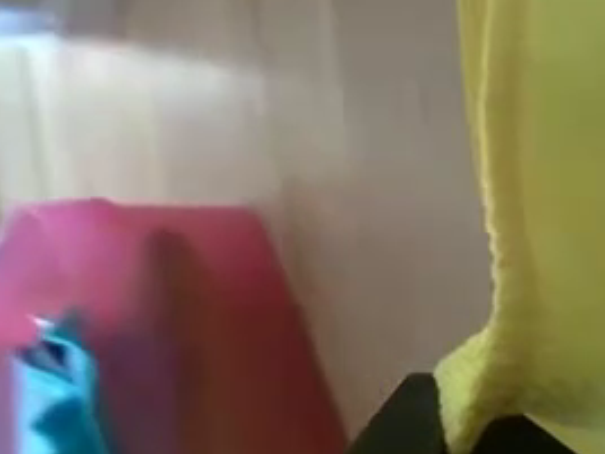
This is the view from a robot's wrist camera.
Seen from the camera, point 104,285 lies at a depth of 0.19 meters.
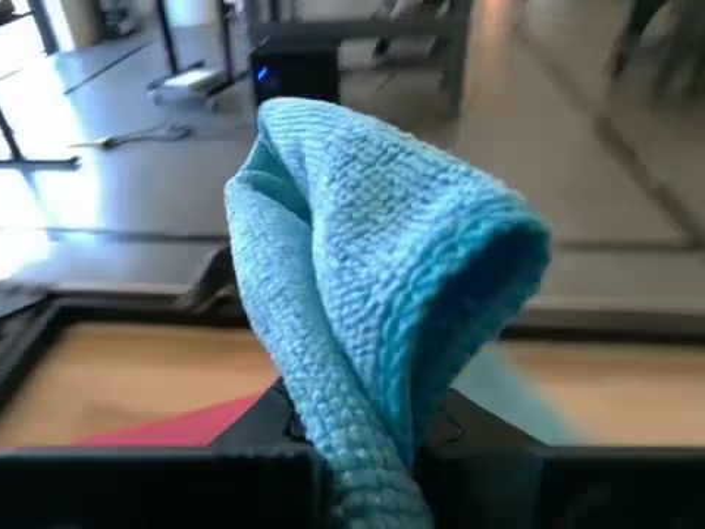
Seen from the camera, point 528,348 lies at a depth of 0.33 meters.
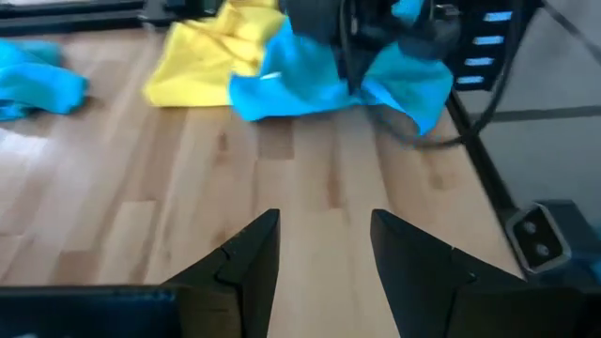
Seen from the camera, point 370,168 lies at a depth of 0.31 meters.
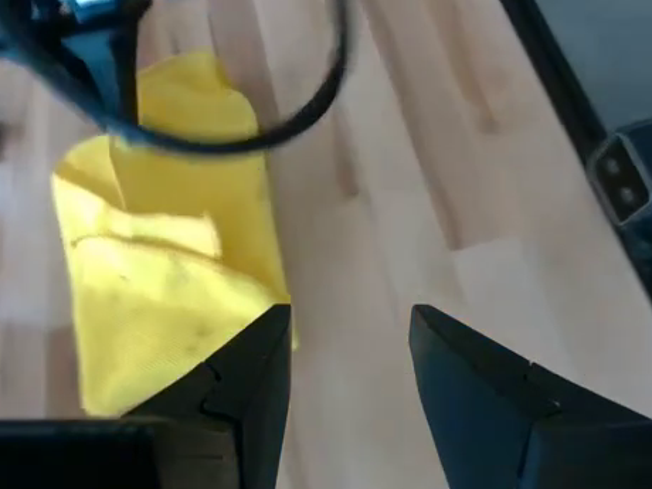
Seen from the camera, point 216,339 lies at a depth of 0.27 meters.
